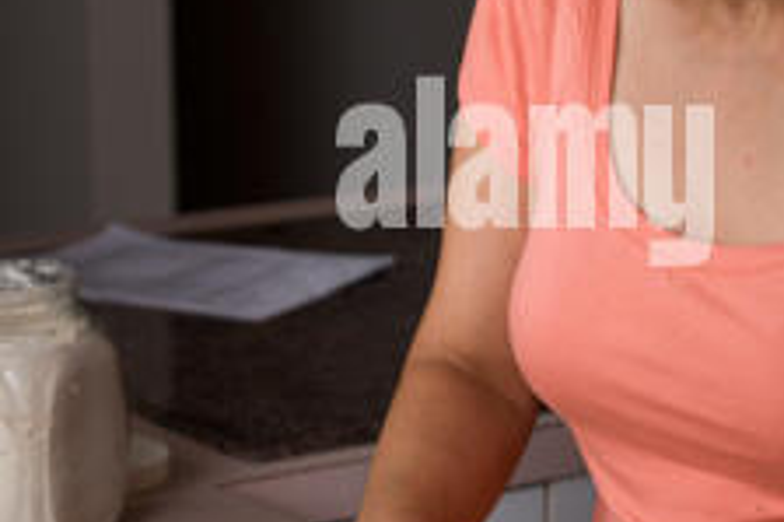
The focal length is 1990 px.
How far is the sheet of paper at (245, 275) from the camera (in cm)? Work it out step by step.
Opposite edges: (64, 249), (360, 283)
Physical span ~ 30.3 cm
Span in the image = sqrt((360 - 64)**2 + (283 - 249)**2) = 298 px
Depth = focal length * physical span / span in the image = 1990 * 30.3 / 298 = 202.3 cm
